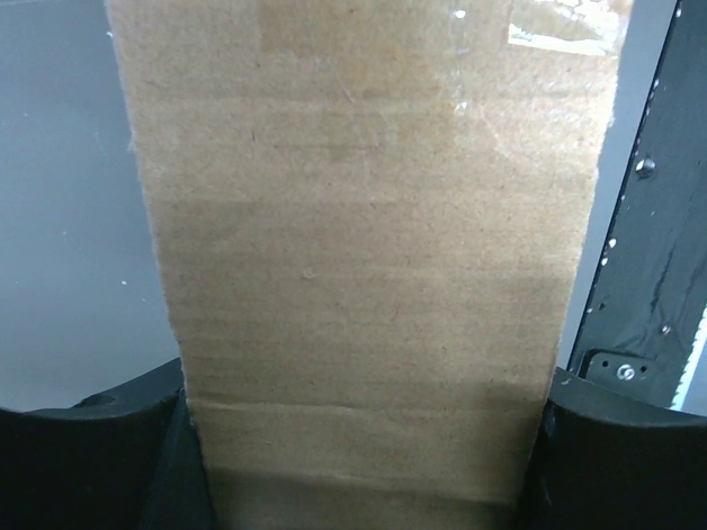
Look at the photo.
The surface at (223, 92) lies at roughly 0.046 meters from the camera.
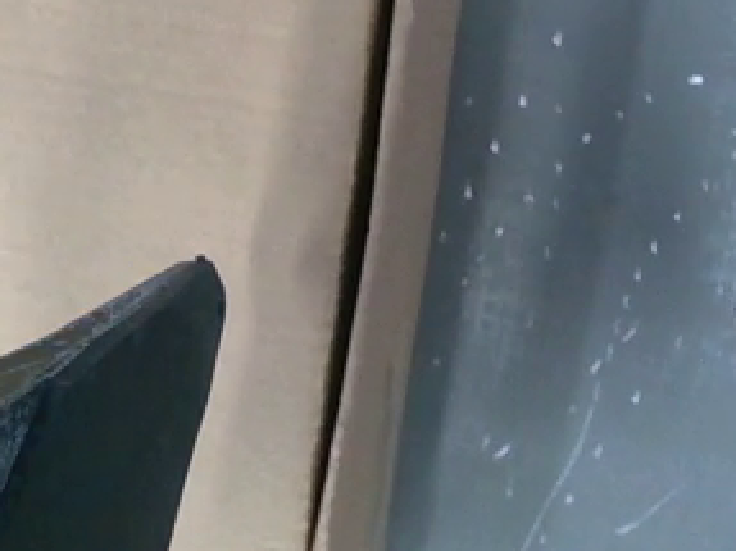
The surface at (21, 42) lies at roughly 0.175 meters from the camera.
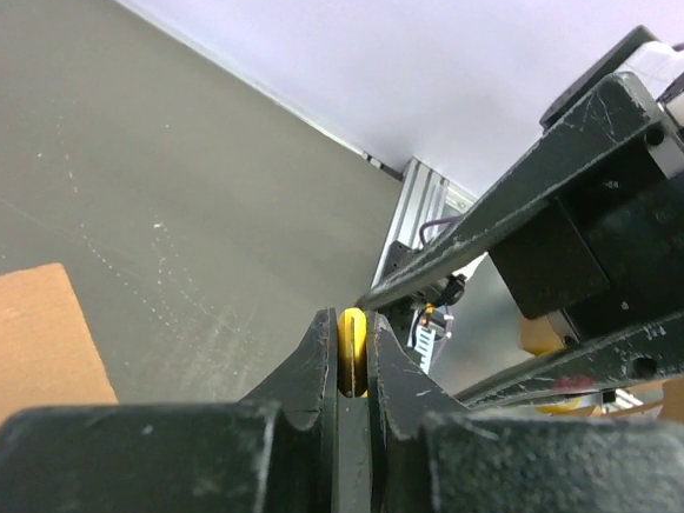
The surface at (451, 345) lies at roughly 0.748 meters from the camera.
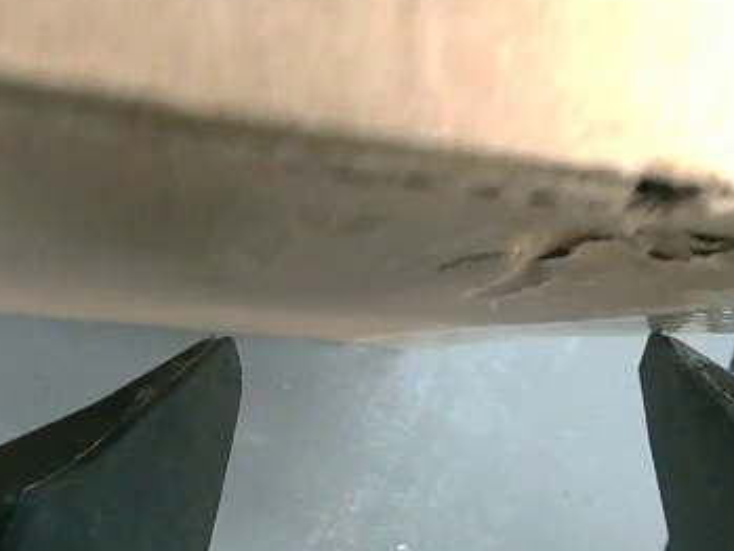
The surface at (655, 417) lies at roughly 0.141 meters from the camera.
